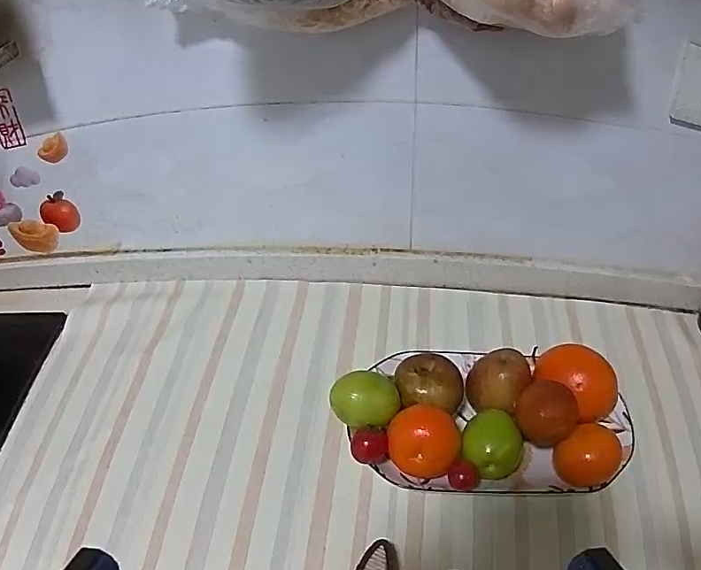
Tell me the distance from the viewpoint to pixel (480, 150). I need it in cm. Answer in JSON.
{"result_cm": 54.8}
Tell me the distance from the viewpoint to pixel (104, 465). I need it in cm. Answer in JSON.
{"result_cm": 47.9}
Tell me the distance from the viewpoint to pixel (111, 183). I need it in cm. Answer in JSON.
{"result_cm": 60.7}
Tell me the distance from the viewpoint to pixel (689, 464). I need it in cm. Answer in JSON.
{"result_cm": 45.5}
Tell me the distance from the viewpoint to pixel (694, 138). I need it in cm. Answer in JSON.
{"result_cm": 48.9}
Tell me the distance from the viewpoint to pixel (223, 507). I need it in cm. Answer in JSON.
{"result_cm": 44.4}
